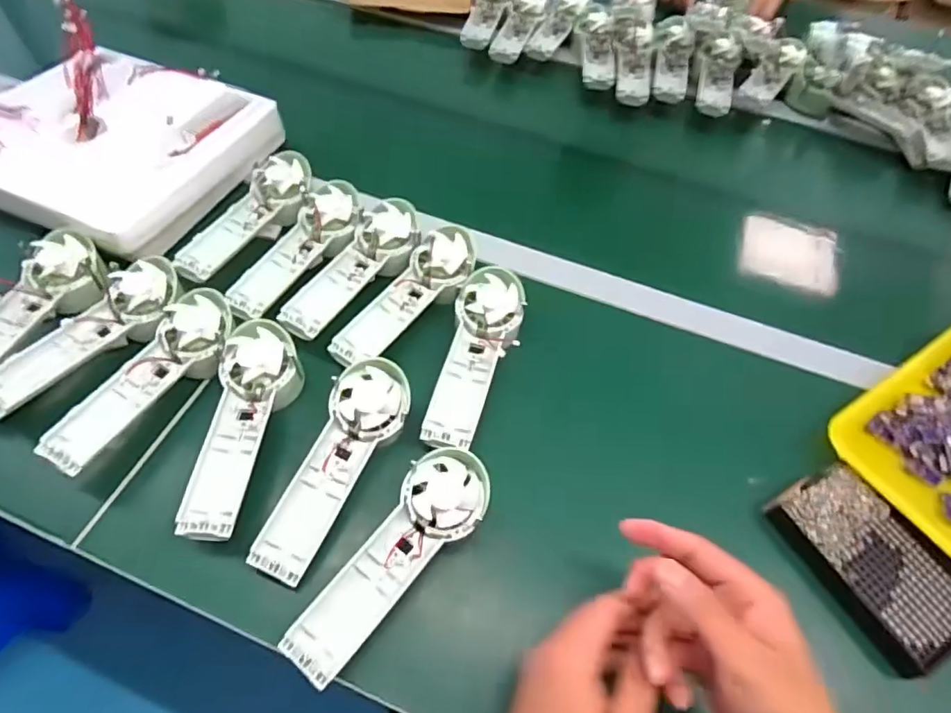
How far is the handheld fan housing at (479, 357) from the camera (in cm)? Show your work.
Endpoints: (499, 266), (452, 447)
Actual span ≈ 16.4 cm
Span in the image = √((499 - 452)² + (447 - 266)²) = 187 px
Focal length ≈ 540 px
Distance = focal length · actual span / span in the image = 540 · 16.4 / 187 = 47.4 cm
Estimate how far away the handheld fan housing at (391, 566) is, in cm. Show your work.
Endpoints: (475, 455), (301, 673)
Actual span ≈ 19.6 cm
Span in the image = √((475 - 301)² + (673 - 455)²) = 279 px
Distance = focal length · actual span / span in the image = 540 · 19.6 / 279 = 37.9 cm
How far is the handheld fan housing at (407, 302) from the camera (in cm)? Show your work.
Endpoints: (467, 232), (344, 367)
Actual span ≈ 17.3 cm
Span in the image = √((467 - 344)² + (367 - 232)²) = 183 px
Distance = focal length · actual span / span in the image = 540 · 17.3 / 183 = 51.0 cm
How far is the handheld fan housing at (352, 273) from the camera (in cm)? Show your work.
Endpoints: (412, 205), (297, 337)
Actual span ≈ 16.9 cm
Span in the image = √((412 - 297)² + (337 - 205)²) = 175 px
Distance = focal length · actual span / span in the image = 540 · 16.9 / 175 = 52.1 cm
